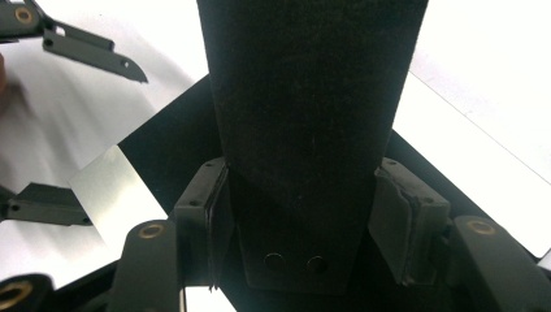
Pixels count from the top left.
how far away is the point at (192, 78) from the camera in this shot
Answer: Depth: 6.8 inches.
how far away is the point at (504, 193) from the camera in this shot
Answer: Depth: 4.9 inches.
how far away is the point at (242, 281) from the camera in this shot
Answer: Depth: 4.0 inches.
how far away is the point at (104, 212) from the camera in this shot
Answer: Depth: 4.4 inches.
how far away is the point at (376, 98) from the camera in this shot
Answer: Depth: 2.6 inches.
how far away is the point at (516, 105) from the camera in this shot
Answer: Depth: 5.3 inches.
